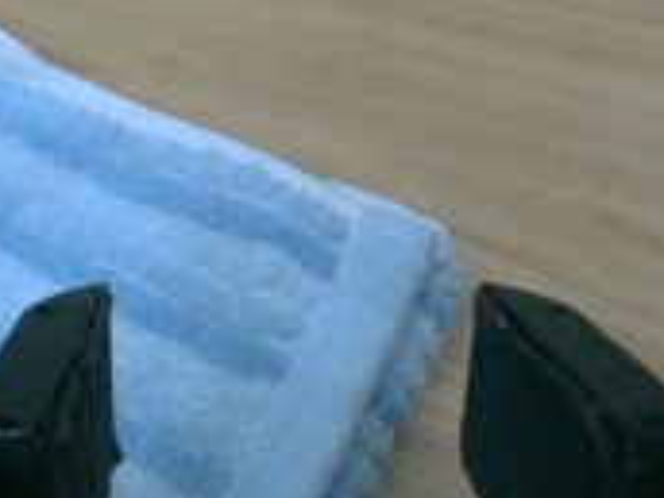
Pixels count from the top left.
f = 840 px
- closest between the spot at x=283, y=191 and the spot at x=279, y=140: The spot at x=283, y=191
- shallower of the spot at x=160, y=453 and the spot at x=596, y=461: The spot at x=596, y=461
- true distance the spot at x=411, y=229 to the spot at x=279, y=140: 4.2 centimetres
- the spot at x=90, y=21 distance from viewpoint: 17.8 centimetres
